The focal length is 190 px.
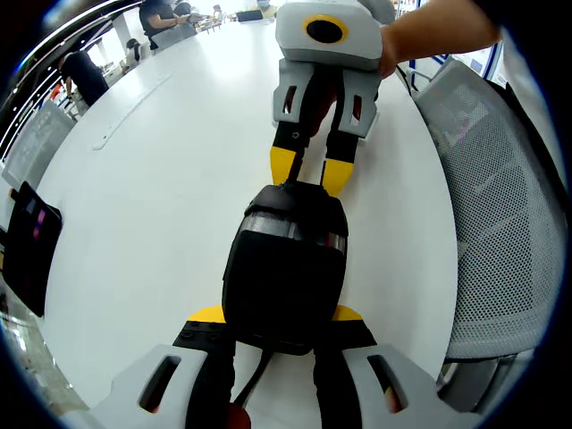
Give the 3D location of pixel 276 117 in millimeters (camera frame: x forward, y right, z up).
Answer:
(141, -4, 81)

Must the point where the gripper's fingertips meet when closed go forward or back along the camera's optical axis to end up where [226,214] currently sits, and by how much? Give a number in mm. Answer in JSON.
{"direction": "forward", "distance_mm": 50}

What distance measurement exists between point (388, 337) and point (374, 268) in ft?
0.215

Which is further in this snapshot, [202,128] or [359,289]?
[202,128]

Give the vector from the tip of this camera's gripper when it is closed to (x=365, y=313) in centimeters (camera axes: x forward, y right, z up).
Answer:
(1.3, 6.5, -2.0)

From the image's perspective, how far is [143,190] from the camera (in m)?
0.181

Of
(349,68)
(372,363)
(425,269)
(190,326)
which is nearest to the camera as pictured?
(372,363)

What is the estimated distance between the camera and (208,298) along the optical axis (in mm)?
136

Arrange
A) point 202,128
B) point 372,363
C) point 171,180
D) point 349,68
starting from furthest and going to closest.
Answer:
point 202,128 > point 171,180 > point 349,68 > point 372,363

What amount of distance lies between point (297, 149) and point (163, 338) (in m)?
0.201

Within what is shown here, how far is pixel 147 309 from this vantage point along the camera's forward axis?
128 mm

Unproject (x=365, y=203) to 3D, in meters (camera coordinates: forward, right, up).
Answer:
(0.168, 0.080, 0.012)

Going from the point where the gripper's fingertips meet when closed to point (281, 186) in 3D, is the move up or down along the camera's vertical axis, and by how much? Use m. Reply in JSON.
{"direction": "up", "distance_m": 0.071}

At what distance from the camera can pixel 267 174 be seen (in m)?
0.182

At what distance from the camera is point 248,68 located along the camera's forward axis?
30.5 centimetres

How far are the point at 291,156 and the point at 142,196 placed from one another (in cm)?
17.6

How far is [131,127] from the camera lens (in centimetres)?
24.7

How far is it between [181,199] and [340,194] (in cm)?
15.7

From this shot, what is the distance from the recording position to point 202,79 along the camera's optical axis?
0.299 meters

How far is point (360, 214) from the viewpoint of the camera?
163 millimetres

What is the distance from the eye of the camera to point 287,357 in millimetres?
113

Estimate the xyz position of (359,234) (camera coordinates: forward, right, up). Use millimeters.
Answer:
(155, 69, -16)

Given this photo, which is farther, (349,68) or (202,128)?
(202,128)

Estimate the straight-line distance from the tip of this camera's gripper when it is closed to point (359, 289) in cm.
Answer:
6.5

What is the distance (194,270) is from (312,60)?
20.2 cm

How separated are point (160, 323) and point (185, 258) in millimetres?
69

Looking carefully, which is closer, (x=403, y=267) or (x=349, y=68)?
(x=349, y=68)
